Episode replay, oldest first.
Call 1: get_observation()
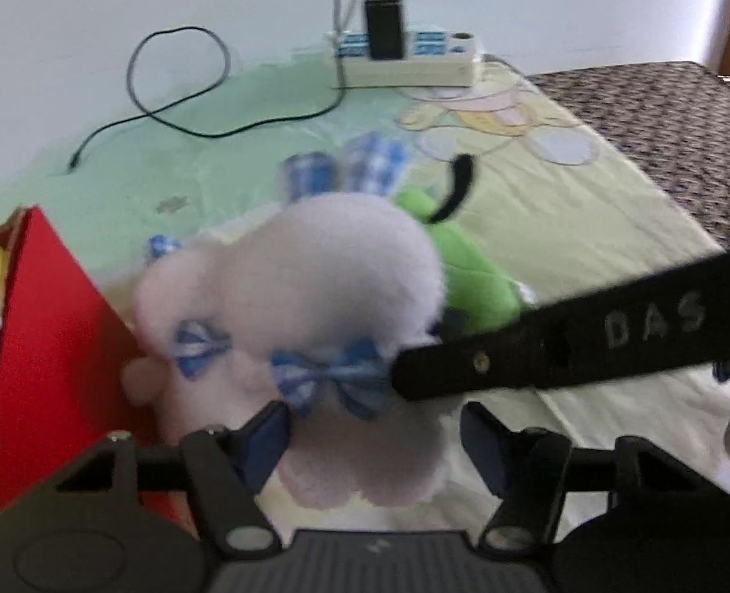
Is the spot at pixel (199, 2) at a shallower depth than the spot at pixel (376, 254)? no
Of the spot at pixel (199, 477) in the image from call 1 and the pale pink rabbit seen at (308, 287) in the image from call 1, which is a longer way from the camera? pale pink rabbit seen at (308, 287) in the image from call 1
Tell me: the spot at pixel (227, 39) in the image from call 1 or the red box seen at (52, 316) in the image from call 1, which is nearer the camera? red box seen at (52, 316) in the image from call 1
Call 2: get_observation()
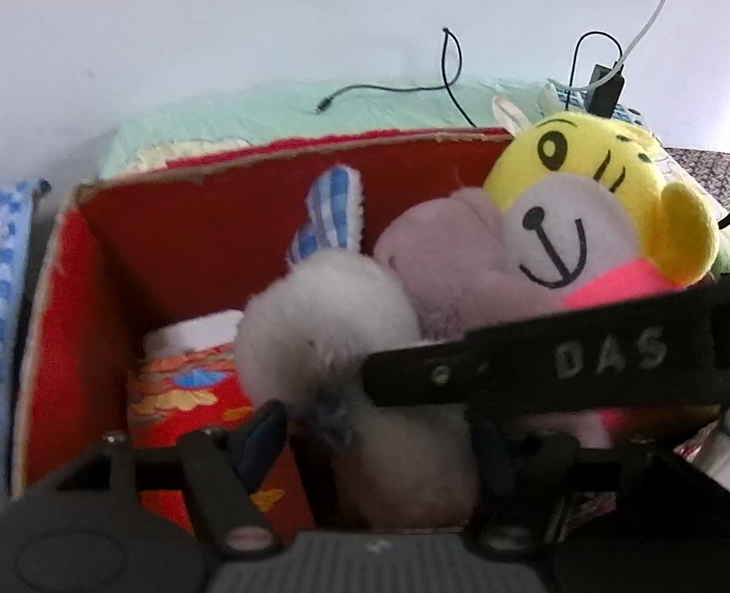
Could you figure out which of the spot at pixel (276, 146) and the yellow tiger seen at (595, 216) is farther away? spot at pixel (276, 146)
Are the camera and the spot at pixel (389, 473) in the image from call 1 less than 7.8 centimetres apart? no
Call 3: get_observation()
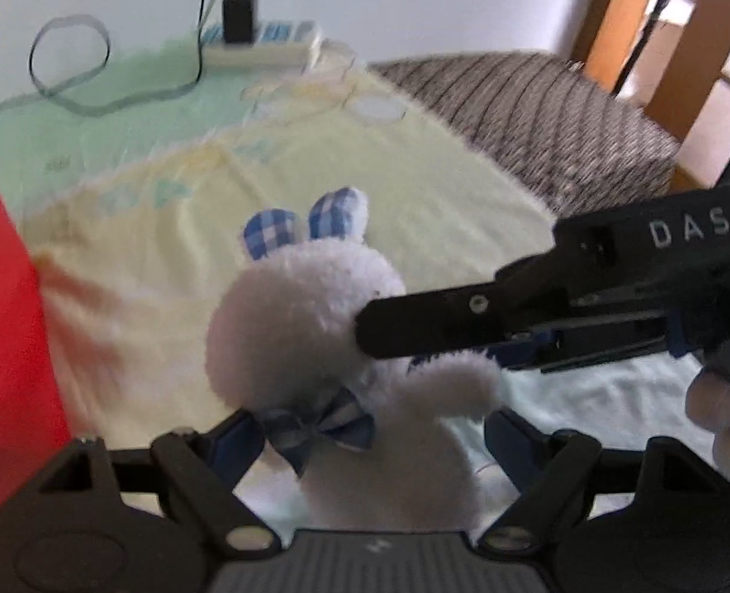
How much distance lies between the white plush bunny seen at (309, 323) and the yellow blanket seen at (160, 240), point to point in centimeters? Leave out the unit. 22.8
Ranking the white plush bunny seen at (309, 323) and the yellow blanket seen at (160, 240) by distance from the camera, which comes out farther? yellow blanket
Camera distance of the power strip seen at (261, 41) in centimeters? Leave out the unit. 46.7
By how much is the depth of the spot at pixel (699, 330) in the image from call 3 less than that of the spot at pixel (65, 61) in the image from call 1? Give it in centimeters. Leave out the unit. 29.0
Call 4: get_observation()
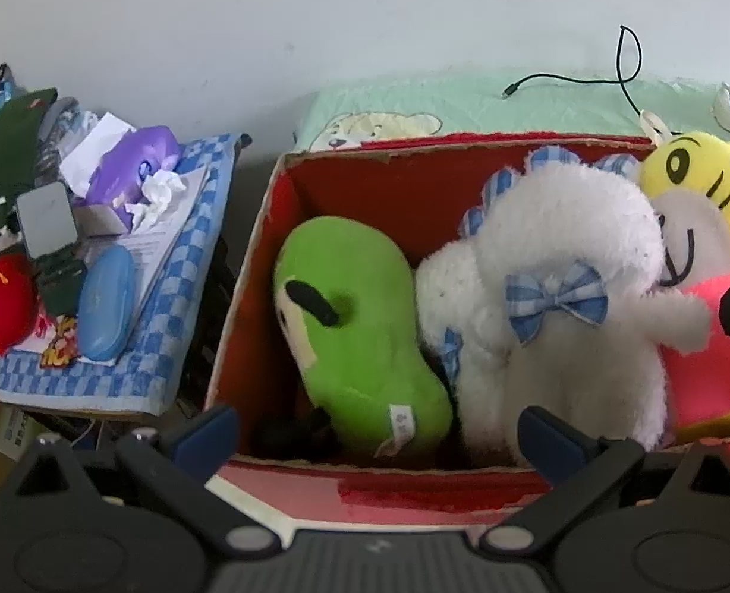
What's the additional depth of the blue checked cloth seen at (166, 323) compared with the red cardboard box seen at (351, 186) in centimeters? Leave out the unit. 11.8
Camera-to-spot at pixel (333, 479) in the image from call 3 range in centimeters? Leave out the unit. 13.6
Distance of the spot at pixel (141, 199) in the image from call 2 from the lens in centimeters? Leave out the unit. 19.4
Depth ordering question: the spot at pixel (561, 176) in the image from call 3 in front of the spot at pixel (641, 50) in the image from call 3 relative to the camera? yes
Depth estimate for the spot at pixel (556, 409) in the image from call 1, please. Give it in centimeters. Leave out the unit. 21.2
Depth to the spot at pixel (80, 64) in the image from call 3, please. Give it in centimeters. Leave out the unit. 46.8
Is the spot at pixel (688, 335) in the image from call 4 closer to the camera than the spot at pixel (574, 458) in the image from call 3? no
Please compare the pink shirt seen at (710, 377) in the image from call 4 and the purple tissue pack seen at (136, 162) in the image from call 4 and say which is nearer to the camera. pink shirt
